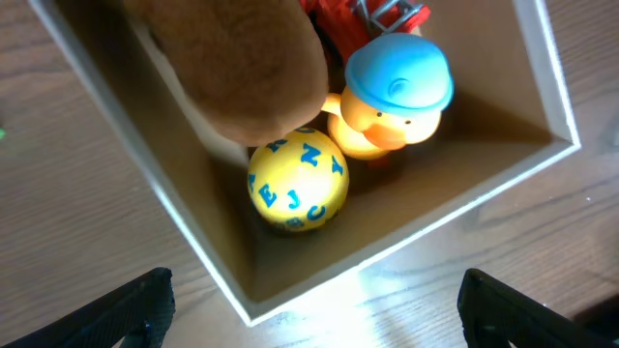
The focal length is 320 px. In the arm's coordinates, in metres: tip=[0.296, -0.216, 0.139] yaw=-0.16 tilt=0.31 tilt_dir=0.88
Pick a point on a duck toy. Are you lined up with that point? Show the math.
Duck toy: pixel (394, 100)
Going straight down, the gripper lands at: (285, 205)
Offset right in the picture ≈ 0.047 m
Offset up in the picture ≈ 0.058 m
Picture right, in the arm's axes = (cos(yaw), sin(yaw)) = (cos(-0.16), sin(-0.16)) = (0.987, -0.159)
Picture up, in the arm's axes = (-sin(yaw), cos(yaw)) = (0.159, 0.987)
Move = offset right * picture right + offset up * picture up = 0.047 * (0.987, -0.159) + 0.058 * (0.159, 0.987) = (0.056, 0.050) m
New position = tip + move = (0.296, -0.216) + (0.056, 0.050) = (0.352, -0.166) m
Distance to move = sqrt(0.056^2 + 0.050^2) = 0.075 m
Lined up (within 0.02 m)? 0.075 >= 0.02, so no
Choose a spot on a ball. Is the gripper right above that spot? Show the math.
Ball: pixel (297, 174)
Going straight down, the gripper lands at: (285, 205)
Offset right in the picture ≈ 0.007 m
Offset up in the picture ≈ 0.018 m
Picture right, in the arm's axes = (cos(yaw), sin(yaw)) = (cos(-0.16), sin(-0.16)) = (0.987, -0.159)
Picture up, in the arm's axes = (-sin(yaw), cos(yaw)) = (0.159, 0.987)
Move = offset right * picture right + offset up * picture up = 0.007 * (0.987, -0.159) + 0.018 * (0.159, 0.987) = (0.010, 0.017) m
New position = tip + move = (0.296, -0.216) + (0.010, 0.017) = (0.306, -0.199) m
Distance to move = sqrt(0.010^2 + 0.017^2) = 0.01972 m
Lined up (within 0.02 m)? 0.01972 < 0.02, so yes
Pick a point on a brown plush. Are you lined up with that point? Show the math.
Brown plush: pixel (239, 44)
Going straight down, the gripper lands at: (285, 205)
Offset right in the picture ≈ -0.021 m
Offset up in the picture ≈ 0.079 m
Picture right, in the arm's axes = (cos(yaw), sin(yaw)) = (cos(-0.16), sin(-0.16)) = (0.987, -0.159)
Picture up, in the arm's axes = (-sin(yaw), cos(yaw)) = (0.159, 0.987)
Move = offset right * picture right + offset up * picture up = -0.021 * (0.987, -0.159) + 0.079 * (0.159, 0.987) = (-0.008, 0.081) m
New position = tip + move = (0.296, -0.216) + (-0.008, 0.081) = (0.288, -0.135) m
Distance to move = sqrt((-0.008)^2 + 0.081^2) = 0.081 m
Lined up (within 0.02 m)? 0.081 >= 0.02, so no
